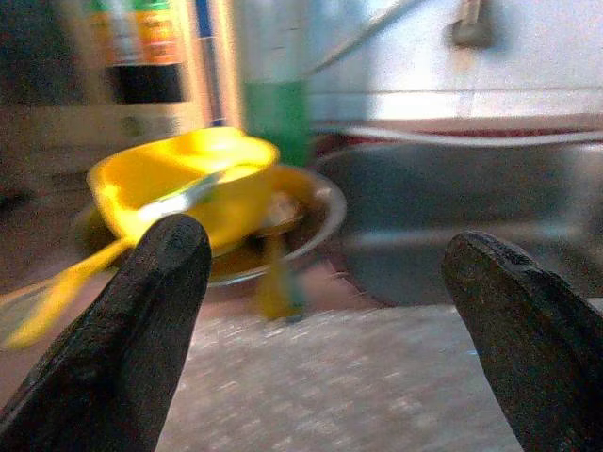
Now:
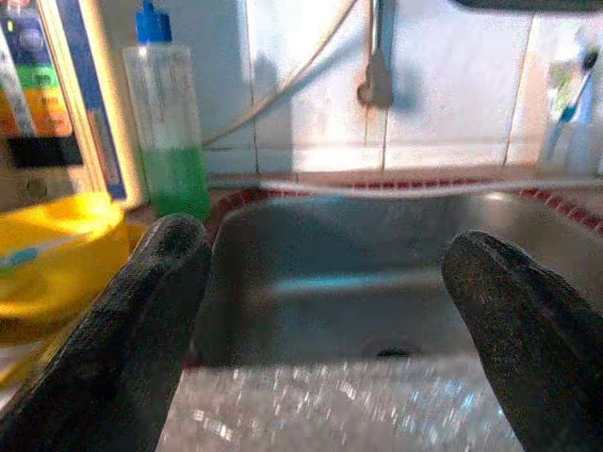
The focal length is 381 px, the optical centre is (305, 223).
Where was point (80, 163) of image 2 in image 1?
[181, 97]
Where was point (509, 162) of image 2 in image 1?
[596, 112]
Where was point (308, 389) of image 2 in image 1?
hidden
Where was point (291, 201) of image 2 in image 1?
[378, 148]
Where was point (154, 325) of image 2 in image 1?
on the gripper
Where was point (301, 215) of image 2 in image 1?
[387, 164]
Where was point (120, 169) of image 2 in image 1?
[223, 106]
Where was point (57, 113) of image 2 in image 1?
[162, 39]
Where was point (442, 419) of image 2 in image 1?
out of view
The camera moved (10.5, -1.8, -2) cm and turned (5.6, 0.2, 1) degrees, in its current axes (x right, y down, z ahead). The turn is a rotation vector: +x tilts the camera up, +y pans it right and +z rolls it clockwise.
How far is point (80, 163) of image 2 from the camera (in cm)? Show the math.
In image 1: (181, 97)
Lens distortion: small
With the camera's turn undone = (181, 97) rotated by (-5.6, -0.2, -1) degrees = (181, 139)
Shift in x = 181 - 80 = 101 px
Pixels from centre = 181 - 305 = -124 px
Depth = (focal length * move right - pixels from centre * move ahead) / shift = (381 * 10.5 - (-124) * (-2)) / 101 = (4000.5 - 248) / 101 = 3752.5 / 101 = 37.2 cm
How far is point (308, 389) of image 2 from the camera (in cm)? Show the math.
In image 1: hidden, so can't triangulate
Depth: about 17.7 cm
